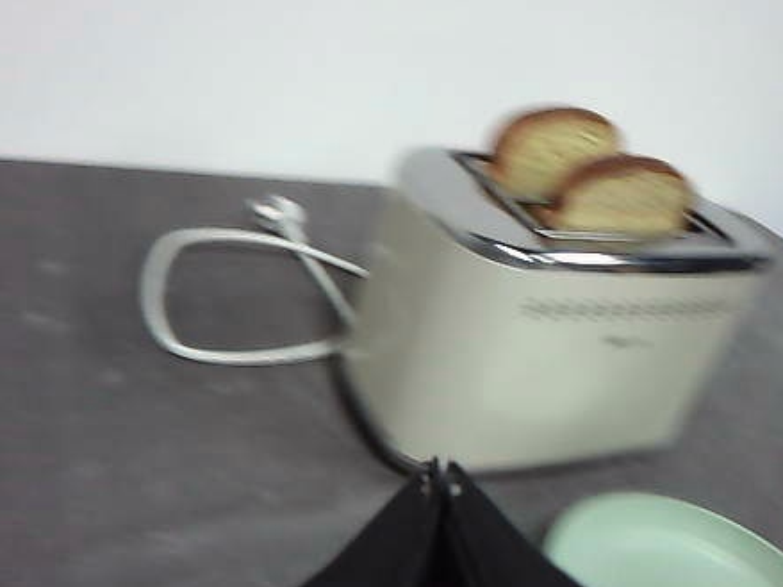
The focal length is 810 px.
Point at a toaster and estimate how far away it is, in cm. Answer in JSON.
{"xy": [511, 343], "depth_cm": 45.8}
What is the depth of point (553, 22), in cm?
92.4
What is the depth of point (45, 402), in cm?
49.9
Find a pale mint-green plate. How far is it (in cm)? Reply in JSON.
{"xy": [689, 575], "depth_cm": 50.9}
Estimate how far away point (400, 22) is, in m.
0.847
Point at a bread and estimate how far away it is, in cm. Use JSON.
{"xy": [543, 145], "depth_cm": 52.1}
